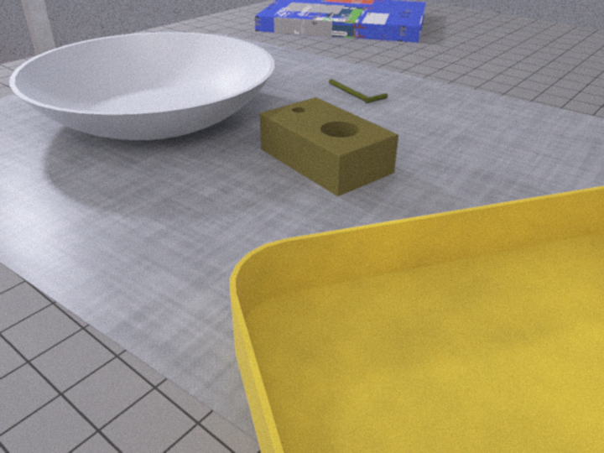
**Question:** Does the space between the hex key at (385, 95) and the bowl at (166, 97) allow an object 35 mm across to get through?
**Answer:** yes

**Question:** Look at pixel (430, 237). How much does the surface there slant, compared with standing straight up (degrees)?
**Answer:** 0

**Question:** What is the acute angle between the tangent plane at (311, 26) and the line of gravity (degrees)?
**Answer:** 0

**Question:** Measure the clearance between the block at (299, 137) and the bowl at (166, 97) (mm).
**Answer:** 15

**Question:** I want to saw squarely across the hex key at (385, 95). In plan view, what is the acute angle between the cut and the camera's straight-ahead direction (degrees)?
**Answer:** 57

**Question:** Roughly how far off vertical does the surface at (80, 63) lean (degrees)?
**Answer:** 41

